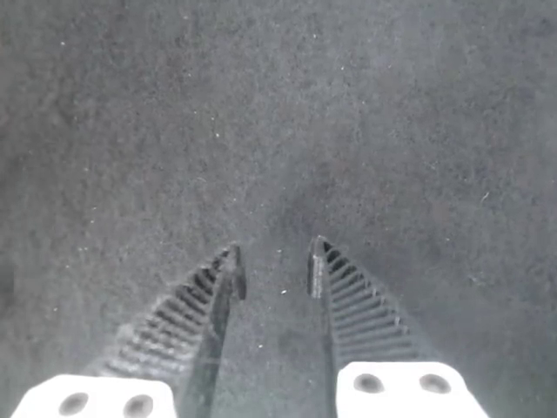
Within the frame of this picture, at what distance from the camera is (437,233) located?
0.468ft

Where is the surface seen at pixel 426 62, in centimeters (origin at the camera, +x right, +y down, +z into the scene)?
(5.4, -5.0, 14.0)

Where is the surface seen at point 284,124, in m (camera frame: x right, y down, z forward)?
(0.004, -0.028, 0.143)

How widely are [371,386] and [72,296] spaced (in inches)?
4.75

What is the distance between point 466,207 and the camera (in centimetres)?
14.2

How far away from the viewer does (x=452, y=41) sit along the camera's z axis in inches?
5.48

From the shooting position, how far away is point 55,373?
0.499 feet

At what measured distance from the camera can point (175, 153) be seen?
0.15m

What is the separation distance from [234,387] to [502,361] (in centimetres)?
9.9

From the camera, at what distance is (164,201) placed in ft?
0.48

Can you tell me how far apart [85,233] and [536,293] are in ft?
0.55

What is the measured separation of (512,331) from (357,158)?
0.08m

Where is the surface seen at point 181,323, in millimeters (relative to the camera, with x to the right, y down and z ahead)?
(-22, 28, 93)

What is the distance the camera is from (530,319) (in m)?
0.14

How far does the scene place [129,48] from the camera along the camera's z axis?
144 mm

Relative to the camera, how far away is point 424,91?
14.0 centimetres

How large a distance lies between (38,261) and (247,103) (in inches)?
3.89

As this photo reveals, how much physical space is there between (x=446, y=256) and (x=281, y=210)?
6.2 cm
